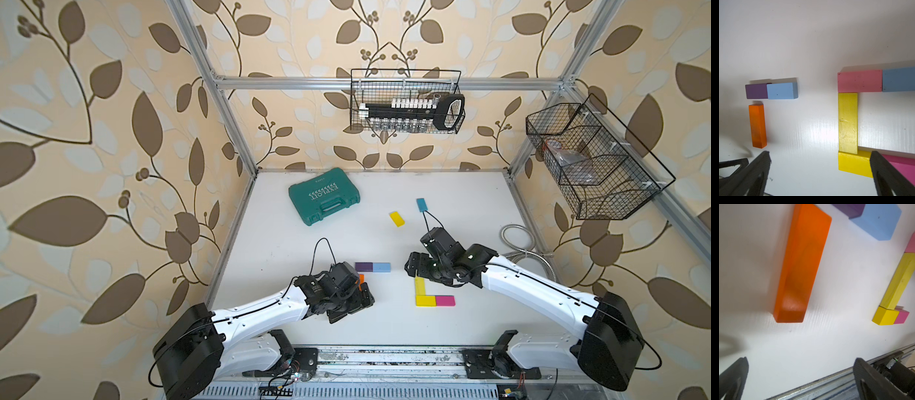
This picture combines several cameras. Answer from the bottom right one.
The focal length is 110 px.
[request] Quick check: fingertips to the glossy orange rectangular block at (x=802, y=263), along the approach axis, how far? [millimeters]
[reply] 31
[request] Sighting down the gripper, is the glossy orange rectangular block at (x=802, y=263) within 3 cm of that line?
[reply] No.
